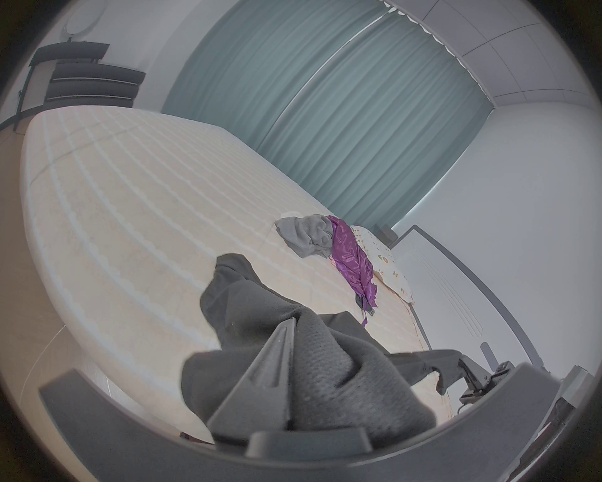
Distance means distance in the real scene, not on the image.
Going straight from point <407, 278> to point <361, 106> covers 1.6 m.
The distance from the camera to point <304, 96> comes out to 1.3 m.
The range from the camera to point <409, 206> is 1.6 m.
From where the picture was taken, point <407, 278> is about 1.1 m away.
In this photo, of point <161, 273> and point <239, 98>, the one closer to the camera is point <161, 273>.
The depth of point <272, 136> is 1.5 m.
